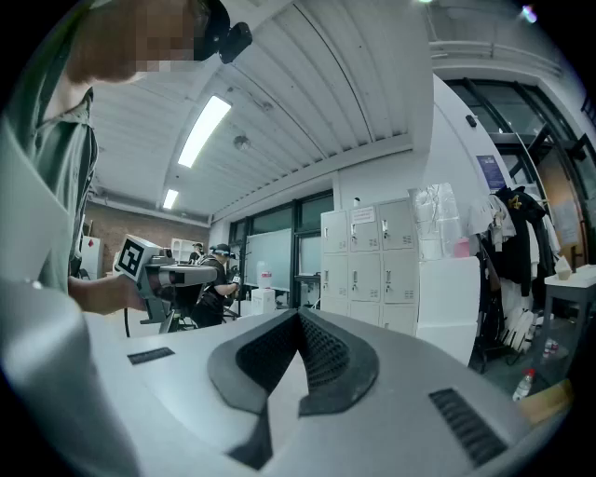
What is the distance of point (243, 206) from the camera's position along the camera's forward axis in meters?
3.301

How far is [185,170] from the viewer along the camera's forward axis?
2.067m

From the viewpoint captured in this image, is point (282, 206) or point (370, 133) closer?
point (370, 133)

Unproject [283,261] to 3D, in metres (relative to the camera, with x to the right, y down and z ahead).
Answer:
(-0.311, 0.416, 2.780)

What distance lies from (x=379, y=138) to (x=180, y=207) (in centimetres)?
515.3

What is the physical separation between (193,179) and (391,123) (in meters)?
3.475

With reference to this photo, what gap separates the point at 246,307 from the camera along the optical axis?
2459mm

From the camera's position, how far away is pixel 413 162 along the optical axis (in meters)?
1.345

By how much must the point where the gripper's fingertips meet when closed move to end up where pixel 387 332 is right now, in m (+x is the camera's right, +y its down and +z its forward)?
(0.056, -0.003, -0.045)

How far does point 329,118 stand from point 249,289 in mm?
3682

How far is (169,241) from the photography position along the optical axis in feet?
11.061

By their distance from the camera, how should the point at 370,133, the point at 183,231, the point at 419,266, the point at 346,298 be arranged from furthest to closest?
the point at 183,231 > the point at 370,133 > the point at 346,298 > the point at 419,266

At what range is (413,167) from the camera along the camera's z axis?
1.344 meters

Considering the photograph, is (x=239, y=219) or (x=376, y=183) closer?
(x=376, y=183)

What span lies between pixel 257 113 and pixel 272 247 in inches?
94.92

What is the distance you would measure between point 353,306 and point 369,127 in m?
2.050

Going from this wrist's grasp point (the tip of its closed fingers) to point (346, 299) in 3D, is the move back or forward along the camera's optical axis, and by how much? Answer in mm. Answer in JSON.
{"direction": "forward", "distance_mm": 1117}

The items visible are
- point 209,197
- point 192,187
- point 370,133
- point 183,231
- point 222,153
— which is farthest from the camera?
point 183,231

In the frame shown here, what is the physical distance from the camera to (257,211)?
11.212ft

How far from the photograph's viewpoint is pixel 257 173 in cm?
240.9

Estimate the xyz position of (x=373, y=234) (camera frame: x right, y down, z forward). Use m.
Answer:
(0.669, -0.056, 1.175)

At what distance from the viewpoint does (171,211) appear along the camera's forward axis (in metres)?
3.395

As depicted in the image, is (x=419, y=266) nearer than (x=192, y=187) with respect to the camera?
Yes

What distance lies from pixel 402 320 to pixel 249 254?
11.151 feet

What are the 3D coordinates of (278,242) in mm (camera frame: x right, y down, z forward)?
(-427, 46, 2948)

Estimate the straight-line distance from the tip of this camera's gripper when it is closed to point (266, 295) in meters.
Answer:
2.273

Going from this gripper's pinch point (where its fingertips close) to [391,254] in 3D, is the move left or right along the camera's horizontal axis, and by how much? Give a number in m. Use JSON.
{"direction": "right", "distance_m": 0.783}
